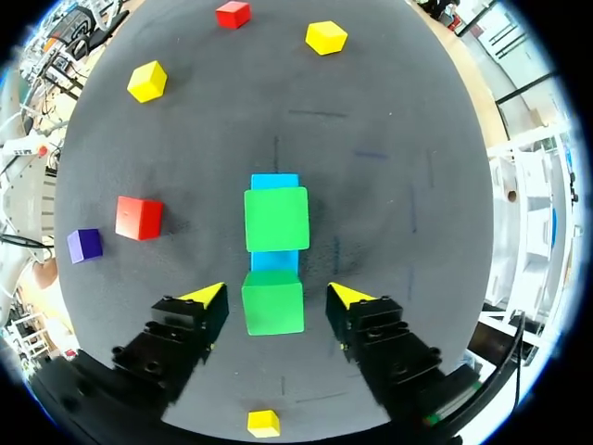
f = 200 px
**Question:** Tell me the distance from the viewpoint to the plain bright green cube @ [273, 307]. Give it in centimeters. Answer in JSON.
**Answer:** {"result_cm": 9}

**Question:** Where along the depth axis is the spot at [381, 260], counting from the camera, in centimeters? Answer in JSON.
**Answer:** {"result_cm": 15}

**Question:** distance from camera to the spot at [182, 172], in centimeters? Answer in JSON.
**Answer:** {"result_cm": 15}

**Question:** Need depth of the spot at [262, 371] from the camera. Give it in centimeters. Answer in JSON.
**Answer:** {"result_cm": 15}

